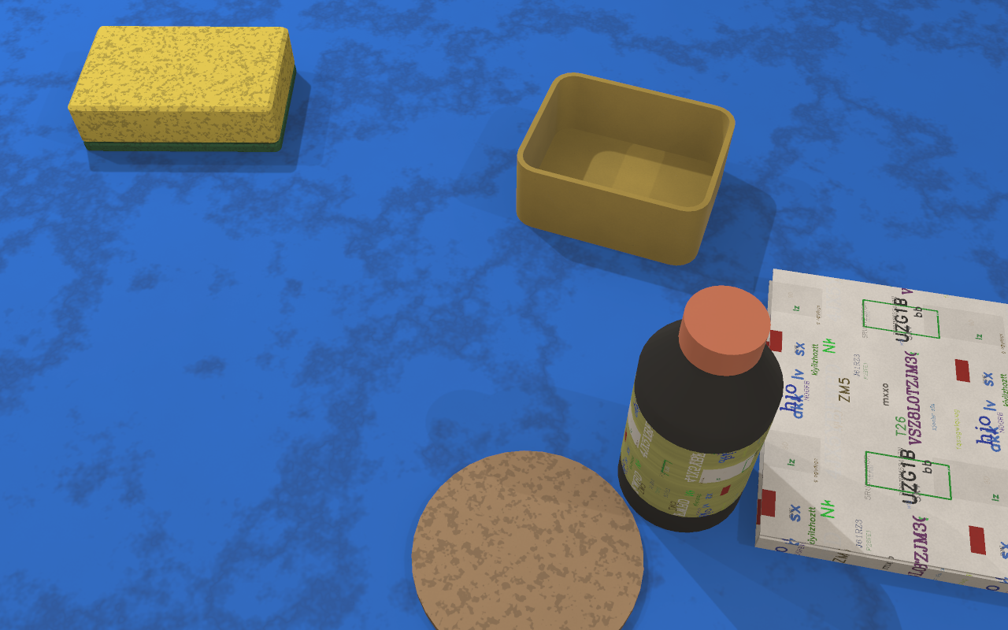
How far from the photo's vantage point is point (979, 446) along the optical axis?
438 millimetres

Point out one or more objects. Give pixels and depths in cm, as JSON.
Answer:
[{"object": "coaster", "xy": [527, 548], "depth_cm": 41.6}, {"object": "tray", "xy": [624, 158], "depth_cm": 55.4}]

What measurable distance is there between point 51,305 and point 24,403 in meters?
0.057

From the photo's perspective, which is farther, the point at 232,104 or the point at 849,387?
the point at 232,104

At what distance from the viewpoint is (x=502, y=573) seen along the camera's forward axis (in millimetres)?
410

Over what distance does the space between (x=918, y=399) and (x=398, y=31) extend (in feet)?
1.225

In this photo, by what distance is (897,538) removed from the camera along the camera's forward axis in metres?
0.413

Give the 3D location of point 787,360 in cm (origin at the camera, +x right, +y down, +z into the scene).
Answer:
(13.1, 2.1, 46.5)

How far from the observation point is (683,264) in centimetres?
51.2

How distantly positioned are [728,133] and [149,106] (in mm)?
305

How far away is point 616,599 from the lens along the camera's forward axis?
0.403 metres

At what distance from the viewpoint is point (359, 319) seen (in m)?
0.492

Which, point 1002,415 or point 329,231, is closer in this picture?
point 1002,415

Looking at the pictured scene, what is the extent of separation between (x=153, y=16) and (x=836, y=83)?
0.424 metres

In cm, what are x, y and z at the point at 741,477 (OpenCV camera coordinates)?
(9.4, 6.4, 39.7)

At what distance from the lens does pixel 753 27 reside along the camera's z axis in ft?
2.058

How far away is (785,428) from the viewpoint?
1.455 ft

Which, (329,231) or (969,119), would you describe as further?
(969,119)
